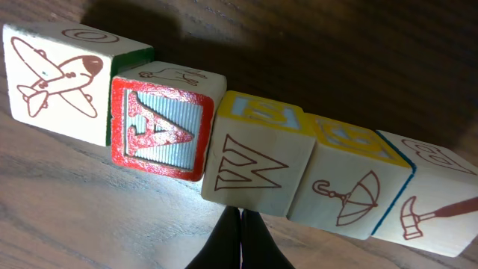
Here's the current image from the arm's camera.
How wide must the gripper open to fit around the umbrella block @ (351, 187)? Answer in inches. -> 1.2
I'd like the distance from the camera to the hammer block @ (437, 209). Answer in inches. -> 2.9
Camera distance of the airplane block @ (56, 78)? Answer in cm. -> 6.4
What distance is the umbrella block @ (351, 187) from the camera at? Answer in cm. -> 7.3
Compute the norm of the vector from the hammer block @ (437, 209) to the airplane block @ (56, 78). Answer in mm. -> 118
